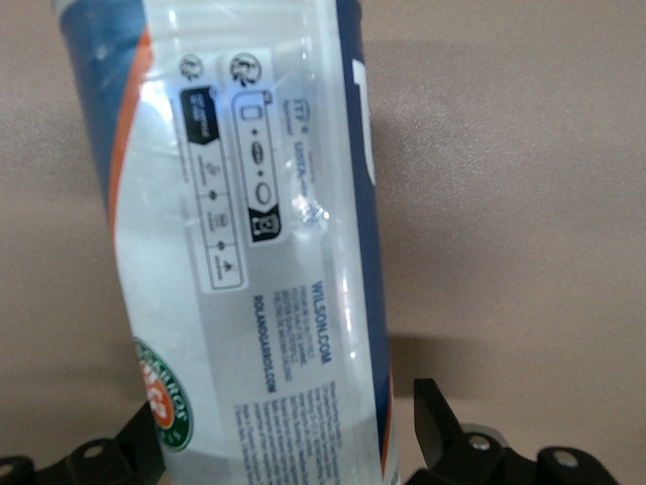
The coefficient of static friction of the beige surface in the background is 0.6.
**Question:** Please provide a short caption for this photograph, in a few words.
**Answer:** Wilson Roland-Garros can near a black gripper

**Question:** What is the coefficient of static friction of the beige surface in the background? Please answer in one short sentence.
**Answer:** The coefficient of static friction of the beige surface is 0.6.

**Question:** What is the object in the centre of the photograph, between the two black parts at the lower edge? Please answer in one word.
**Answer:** Can

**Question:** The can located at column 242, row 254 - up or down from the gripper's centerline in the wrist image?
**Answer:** Needs to go up.

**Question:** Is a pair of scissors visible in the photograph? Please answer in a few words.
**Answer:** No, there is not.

